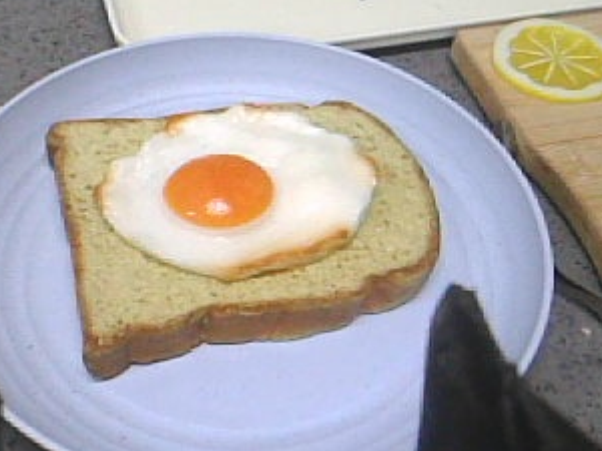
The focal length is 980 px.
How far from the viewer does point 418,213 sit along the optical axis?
1.242 feet

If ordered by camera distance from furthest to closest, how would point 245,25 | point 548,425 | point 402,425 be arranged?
point 245,25, point 402,425, point 548,425

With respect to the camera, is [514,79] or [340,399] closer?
[340,399]

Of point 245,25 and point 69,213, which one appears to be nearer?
point 69,213

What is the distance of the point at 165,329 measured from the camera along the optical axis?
335 millimetres

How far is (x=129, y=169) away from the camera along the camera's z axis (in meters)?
0.374

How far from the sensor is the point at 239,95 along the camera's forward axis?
1.422 ft

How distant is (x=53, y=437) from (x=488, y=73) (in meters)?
0.260

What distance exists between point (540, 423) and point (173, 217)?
0.880 feet

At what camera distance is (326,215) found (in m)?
0.360

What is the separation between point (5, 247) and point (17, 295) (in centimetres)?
2.3

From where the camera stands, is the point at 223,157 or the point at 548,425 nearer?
the point at 548,425

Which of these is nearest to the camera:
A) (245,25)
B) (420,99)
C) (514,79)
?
(420,99)

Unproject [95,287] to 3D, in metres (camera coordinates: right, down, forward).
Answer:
(-0.072, 0.022, 0.341)

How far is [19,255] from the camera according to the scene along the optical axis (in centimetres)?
37.0

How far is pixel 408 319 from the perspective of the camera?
0.368 meters

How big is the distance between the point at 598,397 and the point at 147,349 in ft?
0.520

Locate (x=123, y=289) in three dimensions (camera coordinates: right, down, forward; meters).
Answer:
(-0.062, 0.023, 0.342)

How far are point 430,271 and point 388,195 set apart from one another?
36 mm

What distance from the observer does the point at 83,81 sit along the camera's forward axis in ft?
1.355

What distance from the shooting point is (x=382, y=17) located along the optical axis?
0.502 meters

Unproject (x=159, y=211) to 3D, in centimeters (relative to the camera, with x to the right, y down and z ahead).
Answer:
(-5.2, -0.5, 35.6)

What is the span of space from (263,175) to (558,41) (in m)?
0.179
